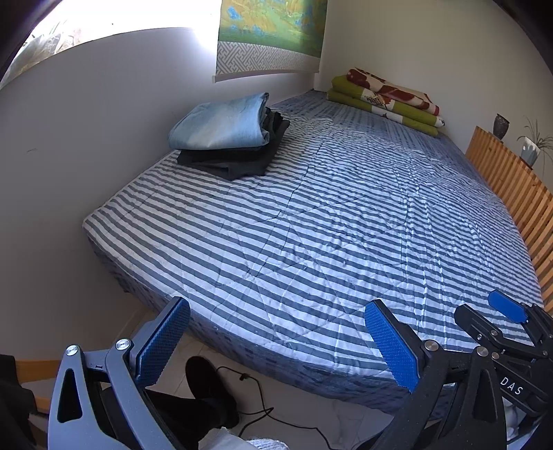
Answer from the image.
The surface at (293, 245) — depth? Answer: The z-distance from the camera to the surface at (293, 245) is 36 centimeters.
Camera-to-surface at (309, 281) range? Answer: From the lens, the surface at (309, 281) is about 32 centimeters away.
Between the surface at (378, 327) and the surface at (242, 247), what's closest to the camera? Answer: Of the surface at (378, 327) and the surface at (242, 247), nearest the camera position is the surface at (378, 327).
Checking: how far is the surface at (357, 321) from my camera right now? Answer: The surface at (357, 321) appears at a camera distance of 27 centimeters.
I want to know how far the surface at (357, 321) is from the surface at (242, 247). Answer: A straight line from the surface at (357, 321) to the surface at (242, 247) would be 21 centimeters long.
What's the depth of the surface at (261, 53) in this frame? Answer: The photo places the surface at (261, 53) at a depth of 68 centimeters.
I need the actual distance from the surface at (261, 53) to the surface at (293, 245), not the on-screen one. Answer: Going straight from the surface at (261, 53) to the surface at (293, 245) covers 89 centimeters.
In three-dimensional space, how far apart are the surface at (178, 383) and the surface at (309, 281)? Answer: distance from the surface at (178, 383) to the surface at (309, 281) is roughly 64 centimeters
